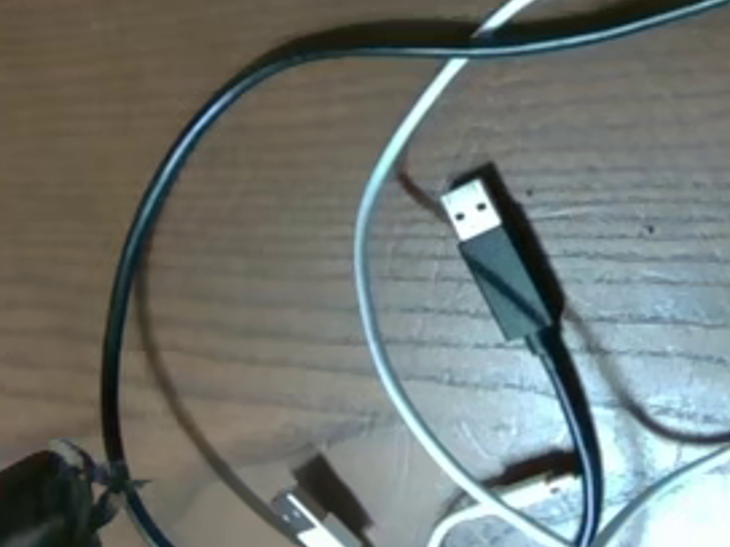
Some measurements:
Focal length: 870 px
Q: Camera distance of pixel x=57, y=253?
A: It's 268mm away.
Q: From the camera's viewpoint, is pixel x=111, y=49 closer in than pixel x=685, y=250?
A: no
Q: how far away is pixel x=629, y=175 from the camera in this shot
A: 190mm, roughly.
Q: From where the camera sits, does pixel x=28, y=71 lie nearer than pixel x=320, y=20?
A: no
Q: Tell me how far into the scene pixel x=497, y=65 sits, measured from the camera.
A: 196mm, roughly.
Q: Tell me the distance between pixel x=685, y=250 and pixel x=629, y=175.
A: I get 21mm.
